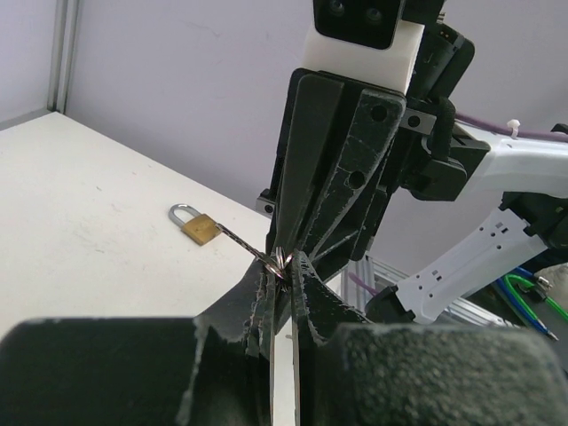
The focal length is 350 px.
Which one's nearer, pixel x=255, y=280 or pixel x=167, y=41?
Options: pixel x=255, y=280 | pixel x=167, y=41
-> pixel x=255, y=280
What is the distance between the camera and pixel x=24, y=94?
Options: 0.339 m | 0.169 m | 1.359 m | 0.678 m
-> 0.678 m
Which is further into the scene, pixel x=548, y=209 or pixel x=117, y=12?
Options: pixel x=548, y=209 | pixel x=117, y=12
-> pixel x=117, y=12
Between pixel x=129, y=63 and pixel x=278, y=245, which is at greater depth?
Options: pixel x=278, y=245 | pixel x=129, y=63
-> pixel x=129, y=63
How long would a straight line from pixel x=129, y=63 to pixel x=167, y=41 be?
Options: 0.100 m | 0.059 m
-> 0.100 m
What's the length of the vector from pixel x=278, y=245 to pixel x=117, y=12?
Options: 0.338 m | 1.523 m | 3.232 m | 0.717 m
-> 0.717 m
